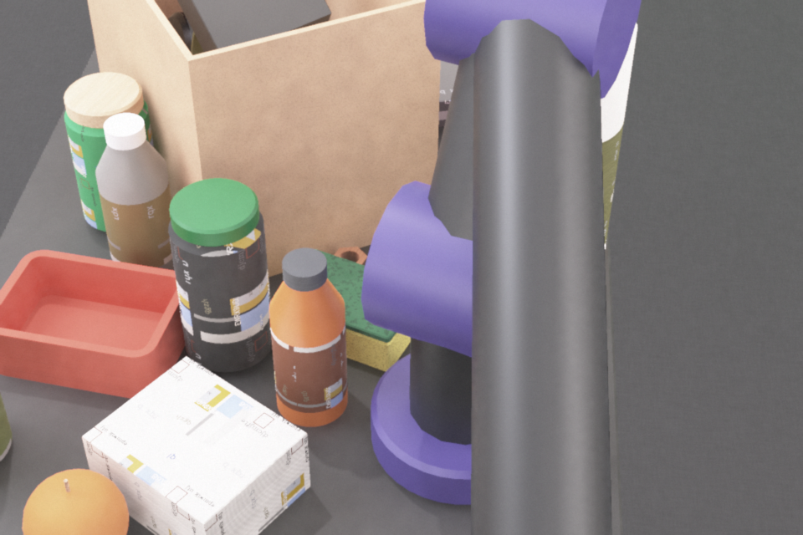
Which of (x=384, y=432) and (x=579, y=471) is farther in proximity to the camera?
(x=384, y=432)

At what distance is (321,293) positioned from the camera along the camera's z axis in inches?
34.44

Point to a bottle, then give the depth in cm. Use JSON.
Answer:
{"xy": [309, 342], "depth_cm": 88.3}

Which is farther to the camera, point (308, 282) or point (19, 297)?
point (19, 297)

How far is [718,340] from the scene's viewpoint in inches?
81.38

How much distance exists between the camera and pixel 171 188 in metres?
1.081

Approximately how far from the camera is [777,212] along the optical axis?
231.0 centimetres

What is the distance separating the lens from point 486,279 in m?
0.715

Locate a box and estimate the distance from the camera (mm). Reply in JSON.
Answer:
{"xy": [200, 456], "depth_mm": 846}

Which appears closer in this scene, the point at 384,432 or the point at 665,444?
the point at 384,432

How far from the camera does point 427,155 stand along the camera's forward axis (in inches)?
41.72

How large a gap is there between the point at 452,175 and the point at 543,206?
0.314ft

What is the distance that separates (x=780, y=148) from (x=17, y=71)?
4.980 ft

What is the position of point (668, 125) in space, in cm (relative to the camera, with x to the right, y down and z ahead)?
(51.7, -27.4, 250.8)

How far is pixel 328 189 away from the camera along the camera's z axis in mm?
1033

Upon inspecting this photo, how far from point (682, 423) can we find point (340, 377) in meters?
1.123

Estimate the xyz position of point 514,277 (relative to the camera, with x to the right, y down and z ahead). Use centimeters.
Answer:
(6.1, 0.6, 70.2)

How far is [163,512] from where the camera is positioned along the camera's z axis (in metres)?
0.837

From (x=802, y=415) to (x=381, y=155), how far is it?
1146mm
